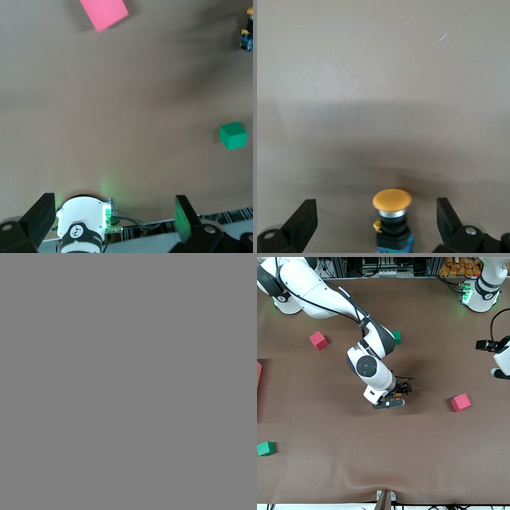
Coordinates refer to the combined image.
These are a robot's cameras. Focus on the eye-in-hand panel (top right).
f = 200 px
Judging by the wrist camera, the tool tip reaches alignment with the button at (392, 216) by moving down.
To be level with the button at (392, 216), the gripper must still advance 3 centimeters.
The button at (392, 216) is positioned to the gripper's right.
